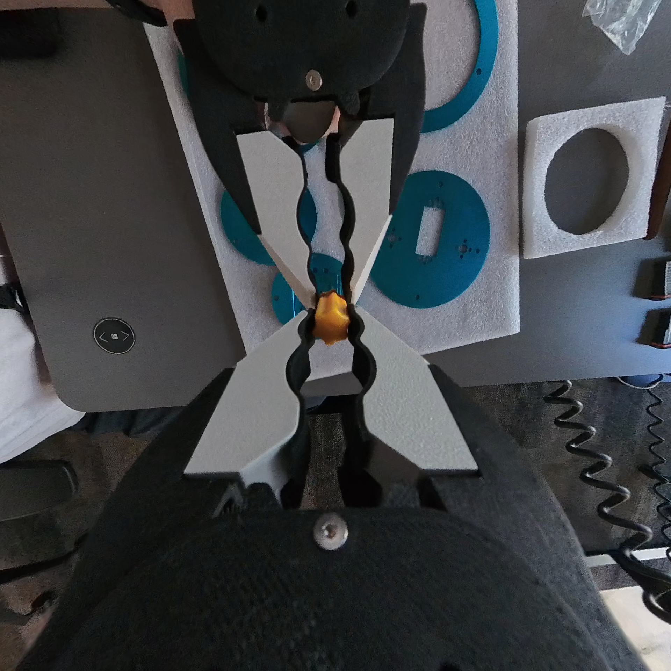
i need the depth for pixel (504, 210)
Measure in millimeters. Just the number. 261
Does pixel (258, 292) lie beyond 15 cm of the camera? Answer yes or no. Yes
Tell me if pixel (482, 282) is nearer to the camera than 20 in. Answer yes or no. Yes
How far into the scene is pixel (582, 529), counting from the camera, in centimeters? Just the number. 141.6
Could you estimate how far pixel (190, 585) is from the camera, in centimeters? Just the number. 4.4
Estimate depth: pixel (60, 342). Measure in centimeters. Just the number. 25.5
